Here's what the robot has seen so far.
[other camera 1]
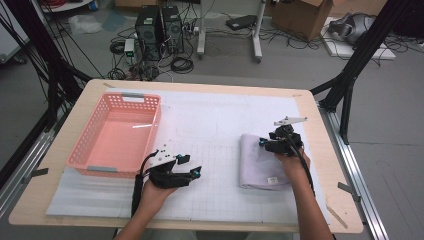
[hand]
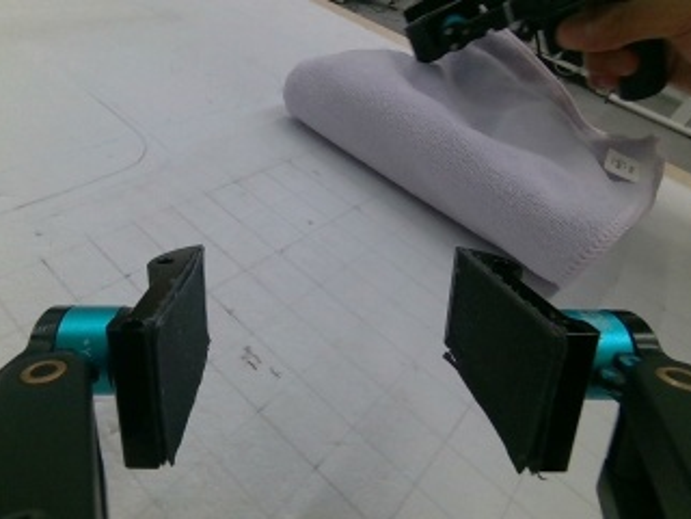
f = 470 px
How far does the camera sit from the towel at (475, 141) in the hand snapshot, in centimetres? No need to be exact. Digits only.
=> 23
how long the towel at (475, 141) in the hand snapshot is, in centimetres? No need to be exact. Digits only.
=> 17
